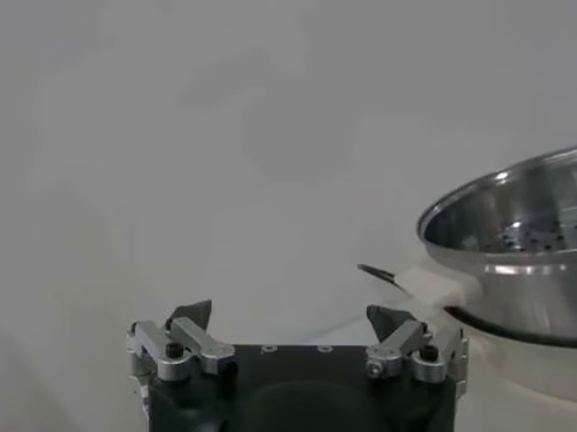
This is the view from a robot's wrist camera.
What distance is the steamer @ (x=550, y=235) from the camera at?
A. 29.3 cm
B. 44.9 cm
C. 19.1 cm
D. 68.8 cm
B.
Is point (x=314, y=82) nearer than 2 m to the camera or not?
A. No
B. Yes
B.
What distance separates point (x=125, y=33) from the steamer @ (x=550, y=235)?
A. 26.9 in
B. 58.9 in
A.
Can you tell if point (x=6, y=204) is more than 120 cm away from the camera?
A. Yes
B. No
B.
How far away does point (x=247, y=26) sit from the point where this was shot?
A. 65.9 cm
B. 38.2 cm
A.
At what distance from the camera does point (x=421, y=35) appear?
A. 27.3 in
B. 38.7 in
A.
